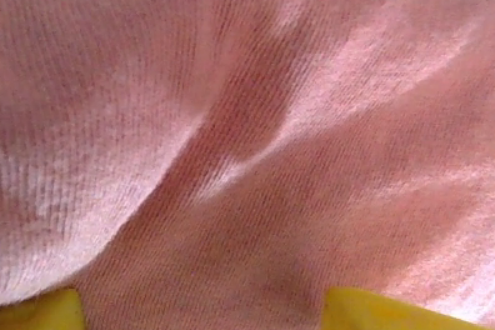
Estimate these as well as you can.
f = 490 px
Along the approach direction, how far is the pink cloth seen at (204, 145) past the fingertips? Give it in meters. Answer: Around 0.008m
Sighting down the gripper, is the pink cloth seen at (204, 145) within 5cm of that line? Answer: Yes
